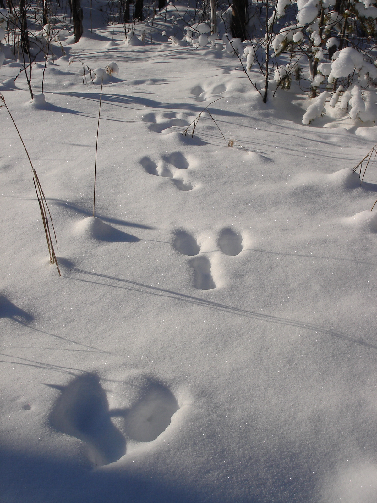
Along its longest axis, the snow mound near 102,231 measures 0.21 metres.
